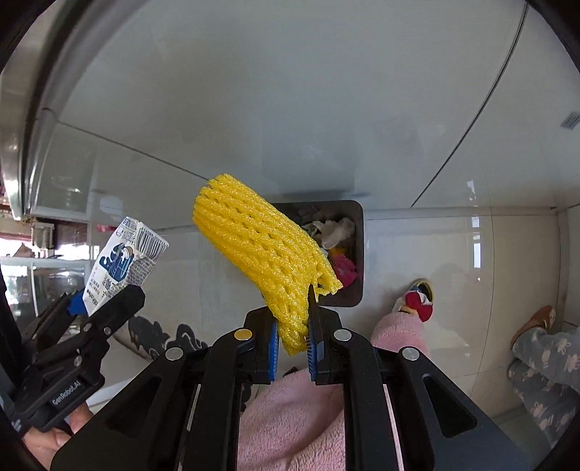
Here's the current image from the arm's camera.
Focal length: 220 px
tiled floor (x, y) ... (471, 261)
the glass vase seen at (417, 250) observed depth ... Can't see any glass vase.
